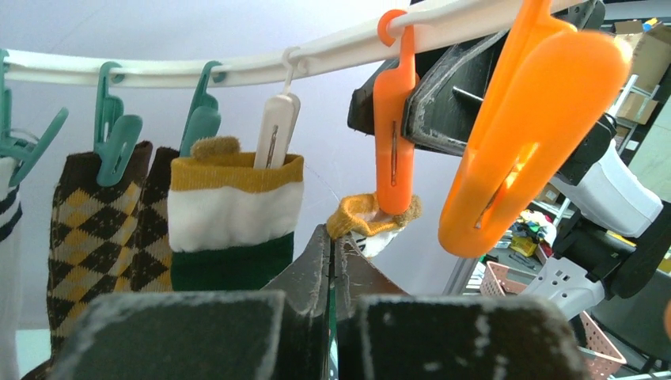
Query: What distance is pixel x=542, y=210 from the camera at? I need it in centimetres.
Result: approx. 350.3 centimetres
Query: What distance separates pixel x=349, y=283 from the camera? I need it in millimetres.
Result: approx. 84 millimetres
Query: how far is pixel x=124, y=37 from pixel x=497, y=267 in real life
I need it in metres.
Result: approx. 0.947 metres
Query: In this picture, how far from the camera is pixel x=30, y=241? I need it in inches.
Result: approx. 19.7 inches
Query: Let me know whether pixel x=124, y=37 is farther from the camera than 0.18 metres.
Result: yes
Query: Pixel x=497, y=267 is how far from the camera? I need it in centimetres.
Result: approx. 91.5 centimetres
